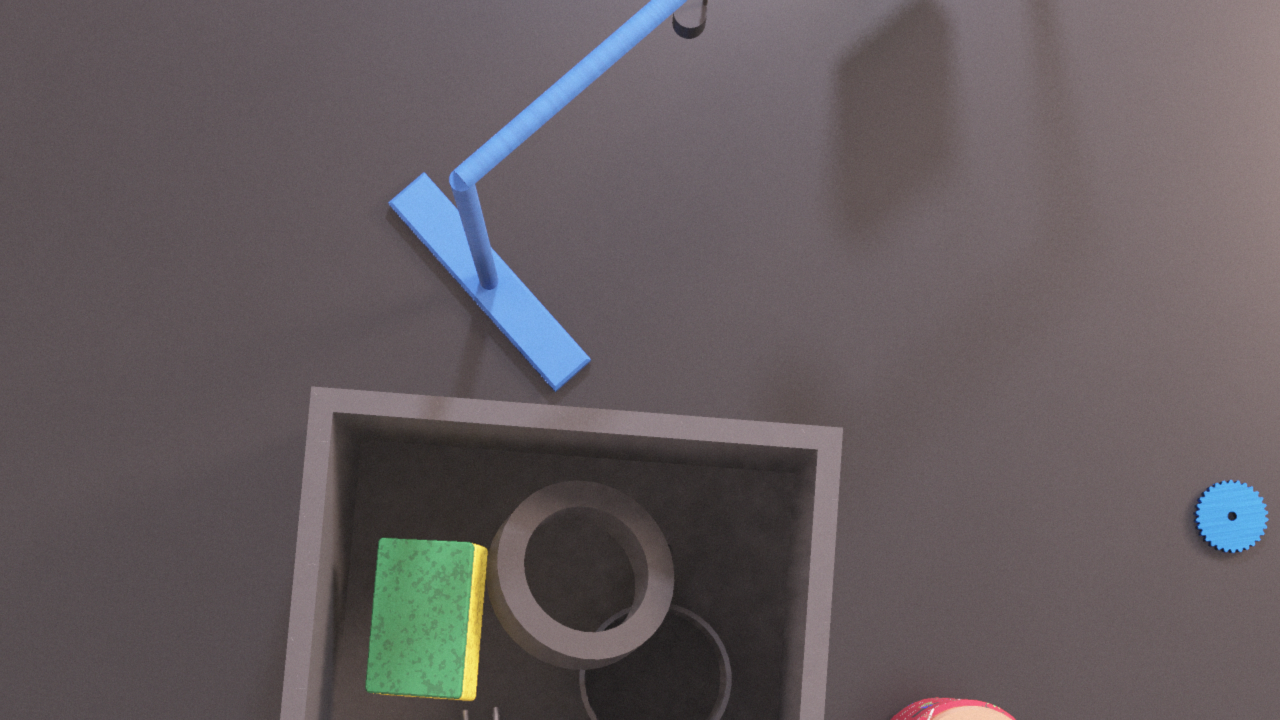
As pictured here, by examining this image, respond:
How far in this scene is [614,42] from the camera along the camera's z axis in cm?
123.7

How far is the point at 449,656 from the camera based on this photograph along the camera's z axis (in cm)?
139.9

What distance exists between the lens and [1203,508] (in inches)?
60.85

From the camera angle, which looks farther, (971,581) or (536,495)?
(971,581)

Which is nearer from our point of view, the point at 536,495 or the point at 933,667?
the point at 536,495

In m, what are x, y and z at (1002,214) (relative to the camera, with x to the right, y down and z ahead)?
(0.232, -0.093, 1.575)

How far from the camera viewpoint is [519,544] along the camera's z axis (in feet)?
4.653

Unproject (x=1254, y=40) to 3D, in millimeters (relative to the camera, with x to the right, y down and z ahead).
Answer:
(398, -207, 1593)

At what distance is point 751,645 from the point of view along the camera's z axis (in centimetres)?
153.5

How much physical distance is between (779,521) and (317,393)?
12.79 inches

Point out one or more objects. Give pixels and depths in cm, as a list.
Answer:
- sponge (426, 619): 140.7 cm
- gear (1242, 512): 154.6 cm

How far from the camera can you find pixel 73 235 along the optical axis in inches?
61.53

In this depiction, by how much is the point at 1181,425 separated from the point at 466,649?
1.591 feet

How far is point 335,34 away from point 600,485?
357 millimetres

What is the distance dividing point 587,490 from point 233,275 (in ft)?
0.940

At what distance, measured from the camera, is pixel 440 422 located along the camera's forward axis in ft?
4.577

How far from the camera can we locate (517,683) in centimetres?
153.0

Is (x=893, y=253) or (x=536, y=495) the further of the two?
(x=893, y=253)
